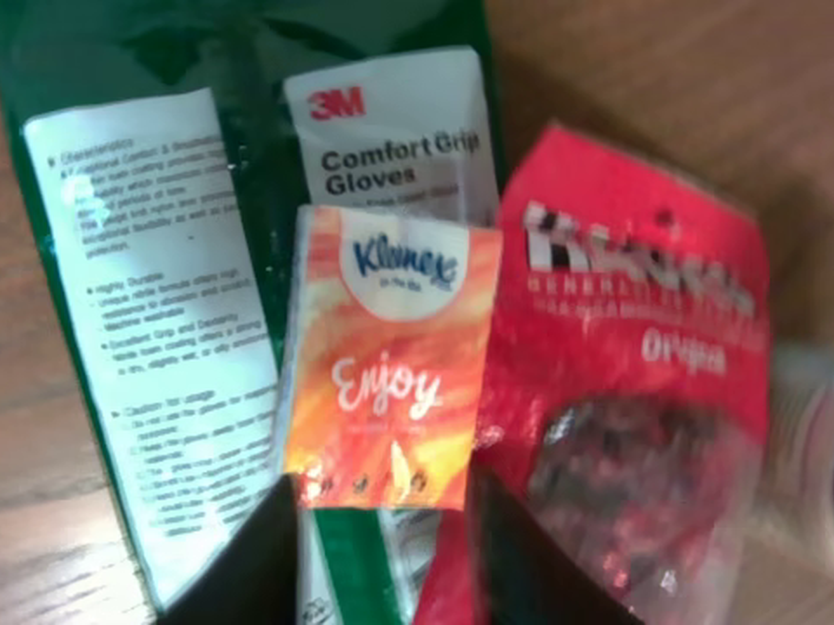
Find the left/right offset of the packet at (621, 422) relative to the tips of the gripper.
right by 67 mm

How far does the arm still need to advance before the fingertips are even with the packet at (621, 422)?
56 mm

